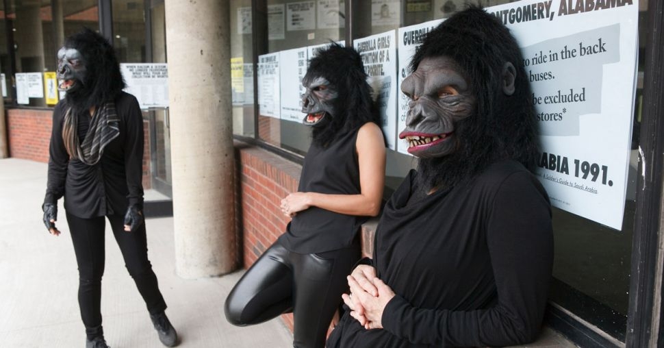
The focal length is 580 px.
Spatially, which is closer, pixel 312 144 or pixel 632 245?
pixel 632 245

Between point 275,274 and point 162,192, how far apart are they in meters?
5.07

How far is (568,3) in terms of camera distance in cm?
161

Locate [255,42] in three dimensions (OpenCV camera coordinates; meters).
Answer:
(-0.71, -1.23, 5.39)

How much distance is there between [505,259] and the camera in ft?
4.56

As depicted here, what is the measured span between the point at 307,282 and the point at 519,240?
154cm

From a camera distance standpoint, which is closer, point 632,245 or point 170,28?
point 632,245

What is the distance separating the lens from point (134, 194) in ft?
11.6

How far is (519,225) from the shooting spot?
54.1 inches

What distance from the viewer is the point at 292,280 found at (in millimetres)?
2900

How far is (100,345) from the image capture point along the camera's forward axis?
365 cm

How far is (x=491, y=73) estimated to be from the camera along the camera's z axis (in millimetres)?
1512

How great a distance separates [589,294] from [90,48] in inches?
122

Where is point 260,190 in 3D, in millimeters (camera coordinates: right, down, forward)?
(-570, 128, 4617)

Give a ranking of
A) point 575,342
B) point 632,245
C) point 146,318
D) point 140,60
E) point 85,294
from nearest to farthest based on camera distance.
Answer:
point 632,245 → point 575,342 → point 85,294 → point 146,318 → point 140,60

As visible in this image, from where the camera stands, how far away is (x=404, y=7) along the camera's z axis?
286 centimetres

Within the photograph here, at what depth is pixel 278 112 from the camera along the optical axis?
15.7 ft

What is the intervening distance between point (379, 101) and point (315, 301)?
1064 millimetres

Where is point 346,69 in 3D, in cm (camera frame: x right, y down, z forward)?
(7, -50, 279)

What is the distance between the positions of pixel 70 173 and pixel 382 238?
253 centimetres

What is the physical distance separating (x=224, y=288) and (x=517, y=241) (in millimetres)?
3821

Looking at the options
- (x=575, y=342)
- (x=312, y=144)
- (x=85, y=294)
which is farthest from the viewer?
(x=85, y=294)

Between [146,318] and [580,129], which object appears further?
[146,318]
